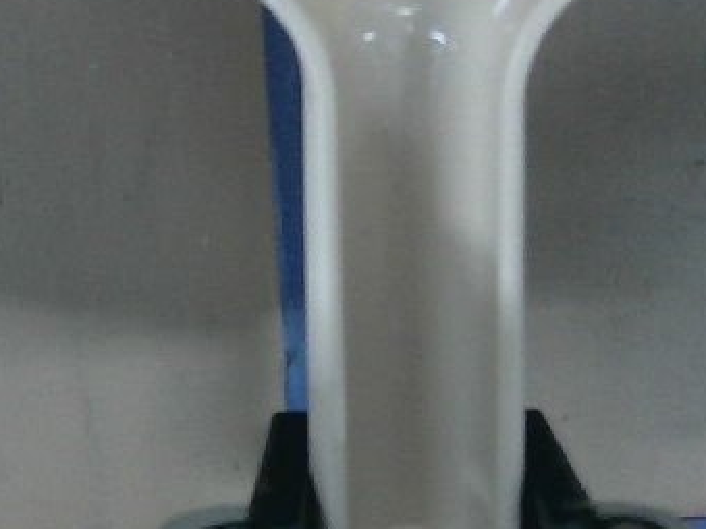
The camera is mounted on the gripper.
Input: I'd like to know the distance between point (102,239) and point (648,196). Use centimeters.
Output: about 11.9 centimeters
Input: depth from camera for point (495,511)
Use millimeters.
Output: about 142 millimeters
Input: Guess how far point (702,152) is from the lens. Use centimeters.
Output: about 21.1 centimeters
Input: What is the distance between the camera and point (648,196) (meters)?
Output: about 0.212 meters
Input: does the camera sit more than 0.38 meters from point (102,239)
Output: no
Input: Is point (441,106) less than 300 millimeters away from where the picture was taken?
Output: yes
